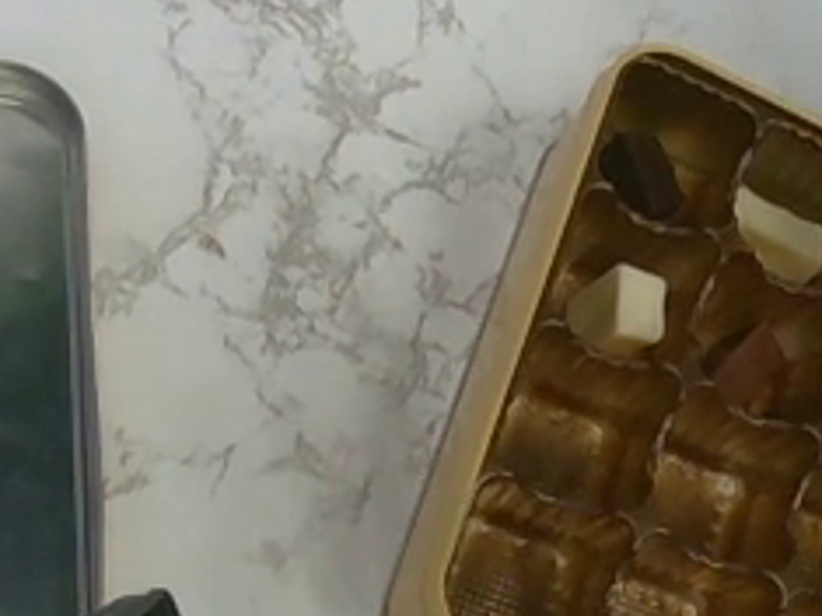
Q: Quick check: width of the small cream-white chocolate at [617, 313] in inches? Tell me briefly.
A: About 1 inch across.
Q: How far is it from the square gold gridded tray at [648, 568] over to the dark brown chocolate at [634, 162] in inches? Tell me briefly.
A: That's roughly 5 inches.
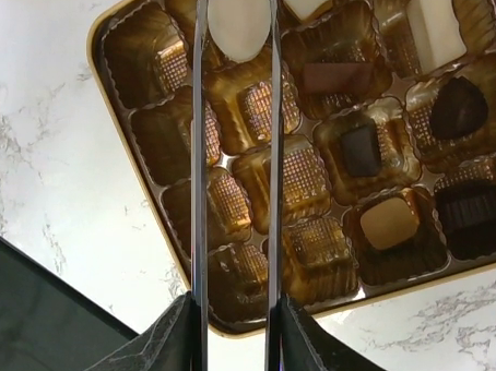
Q: Quick check: width of the dark brown chocolate at [460, 108] in inches? Tell me briefly.
A: About 1 inch across.
Q: How far is it from the part-filled gold tray at [140, 40] over to the dark brown chocolate at [460, 108] in inches? Tell me briefly.
A: That's roughly 7 inches.
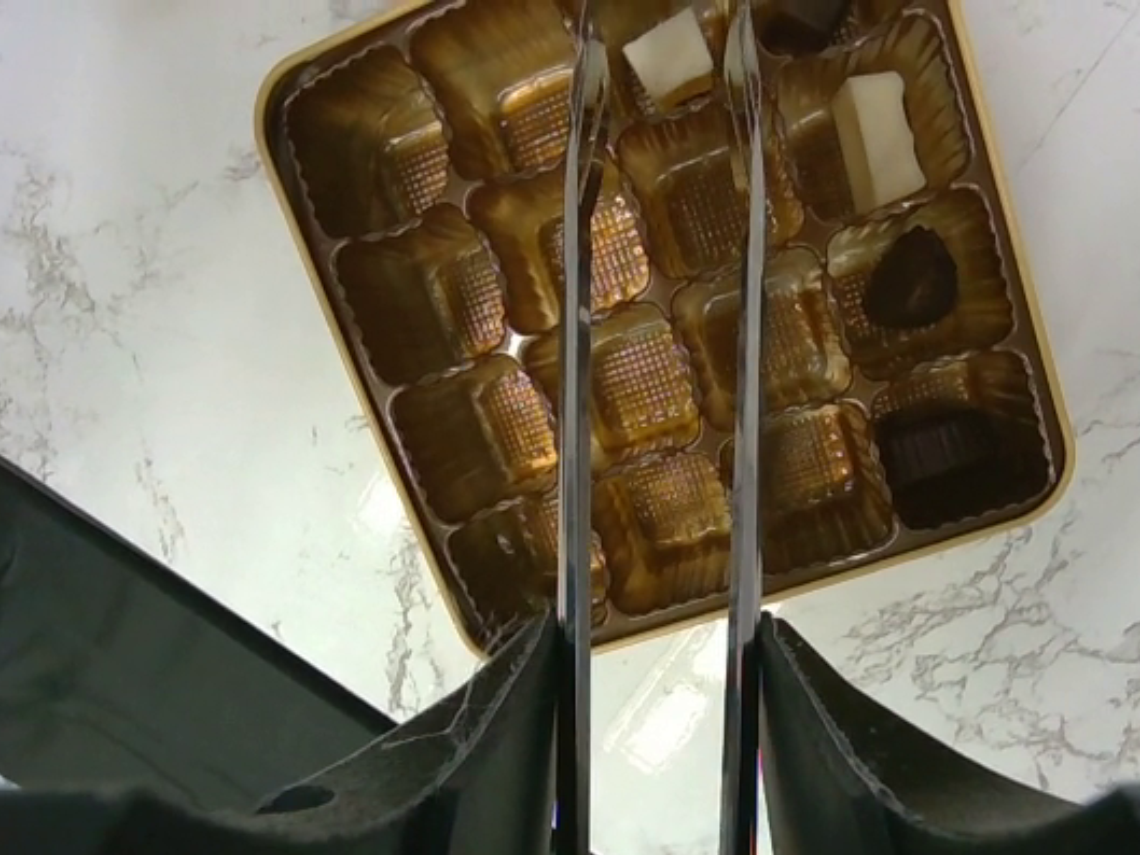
Q: Quick check: width of the brown chocolate at [914, 285] in inches? Tell me briefly.
A: About 1 inch across.
Q: How far is it from the brown chocolate at [914, 285] over to the gold tray at [410, 134] in inches? Tell me briefly.
A: That's roughly 6 inches.
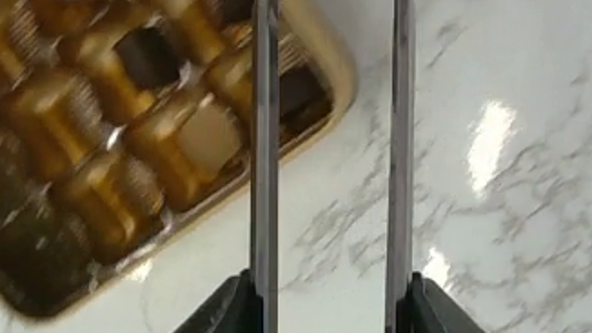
Q: How far is it from the part-filled gold tray at [28, 6] over to the dark brown chocolate at [149, 60] in inches? Tell me briefly.
A: That's roughly 2 inches.
